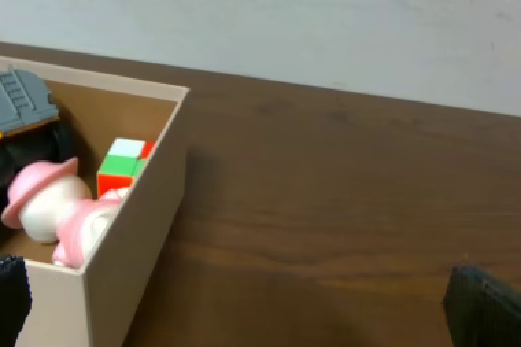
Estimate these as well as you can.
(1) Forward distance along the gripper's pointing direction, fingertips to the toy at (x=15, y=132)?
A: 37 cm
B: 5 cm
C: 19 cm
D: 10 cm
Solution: C: 19 cm
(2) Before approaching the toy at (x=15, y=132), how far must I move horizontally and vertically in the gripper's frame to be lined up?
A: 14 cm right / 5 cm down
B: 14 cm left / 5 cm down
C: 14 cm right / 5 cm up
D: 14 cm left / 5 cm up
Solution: B: 14 cm left / 5 cm down
